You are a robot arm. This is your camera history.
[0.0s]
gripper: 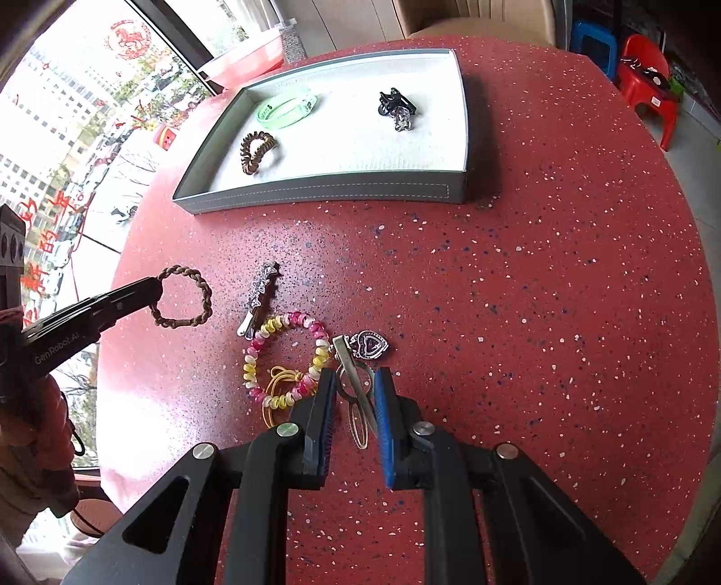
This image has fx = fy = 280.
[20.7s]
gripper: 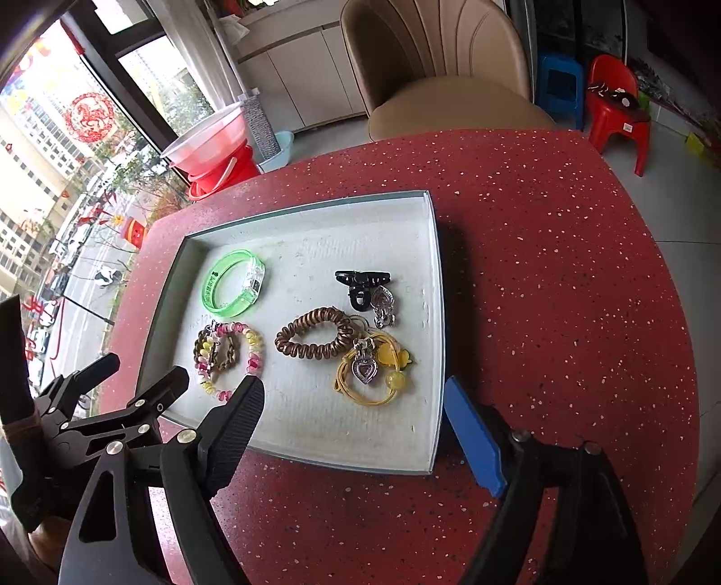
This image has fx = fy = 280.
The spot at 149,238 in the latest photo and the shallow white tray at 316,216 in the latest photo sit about 15 inches from each other.
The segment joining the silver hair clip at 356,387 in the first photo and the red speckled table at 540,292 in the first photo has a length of 5 inches.
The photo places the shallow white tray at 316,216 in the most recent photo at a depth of 10 inches.
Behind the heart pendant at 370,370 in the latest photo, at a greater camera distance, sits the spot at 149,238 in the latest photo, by 9 inches.
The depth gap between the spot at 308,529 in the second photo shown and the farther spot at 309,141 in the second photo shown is 47 inches.
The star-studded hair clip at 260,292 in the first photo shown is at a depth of 8 inches.
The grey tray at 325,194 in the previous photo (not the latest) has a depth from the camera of 8 inches.
